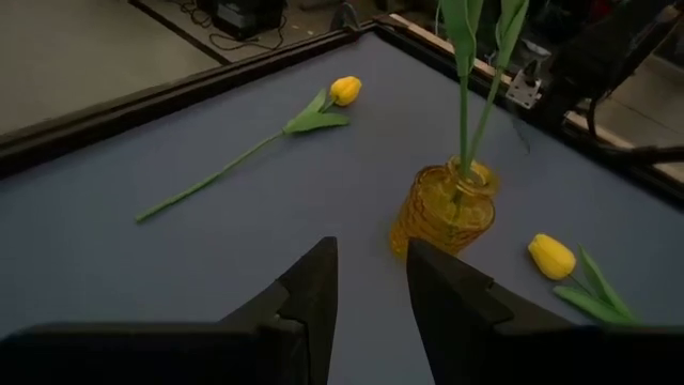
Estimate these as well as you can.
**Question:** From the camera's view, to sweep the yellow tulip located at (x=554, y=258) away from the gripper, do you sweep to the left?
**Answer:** No

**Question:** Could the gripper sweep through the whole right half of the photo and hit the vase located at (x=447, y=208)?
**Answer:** Yes

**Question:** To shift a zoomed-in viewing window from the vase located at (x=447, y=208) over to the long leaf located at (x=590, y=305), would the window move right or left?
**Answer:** Right

